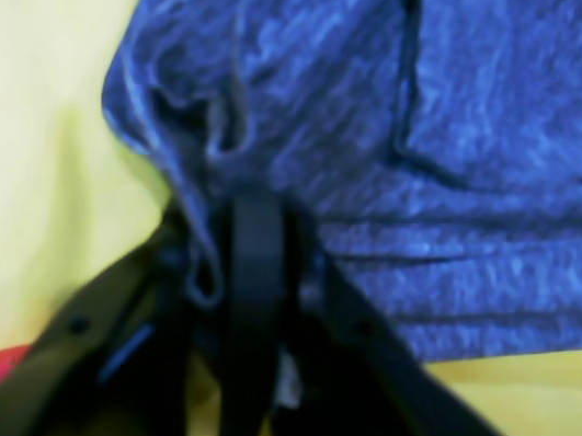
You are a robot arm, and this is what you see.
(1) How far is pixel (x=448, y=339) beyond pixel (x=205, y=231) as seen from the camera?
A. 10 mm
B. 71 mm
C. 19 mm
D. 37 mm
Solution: D.
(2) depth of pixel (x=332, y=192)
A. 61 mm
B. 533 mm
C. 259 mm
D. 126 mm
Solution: D.
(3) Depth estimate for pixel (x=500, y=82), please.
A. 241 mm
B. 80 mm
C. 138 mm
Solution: C.
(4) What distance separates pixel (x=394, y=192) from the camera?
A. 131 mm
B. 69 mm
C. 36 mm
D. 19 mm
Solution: A.
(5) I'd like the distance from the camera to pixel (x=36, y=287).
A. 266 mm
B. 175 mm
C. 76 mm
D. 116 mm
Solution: D.
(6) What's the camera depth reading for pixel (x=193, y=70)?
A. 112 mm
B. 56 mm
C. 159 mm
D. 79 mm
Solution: A.
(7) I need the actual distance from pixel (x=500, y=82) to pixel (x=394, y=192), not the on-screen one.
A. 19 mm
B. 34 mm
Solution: B.
